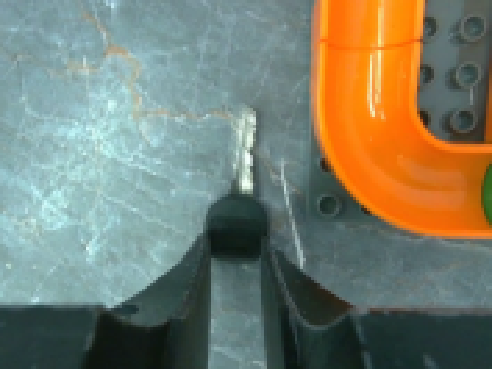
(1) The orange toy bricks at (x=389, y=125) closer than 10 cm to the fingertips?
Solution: Yes
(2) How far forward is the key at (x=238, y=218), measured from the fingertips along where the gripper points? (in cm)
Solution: The approach-axis offset between the TCP and the key at (x=238, y=218) is 0.6 cm.
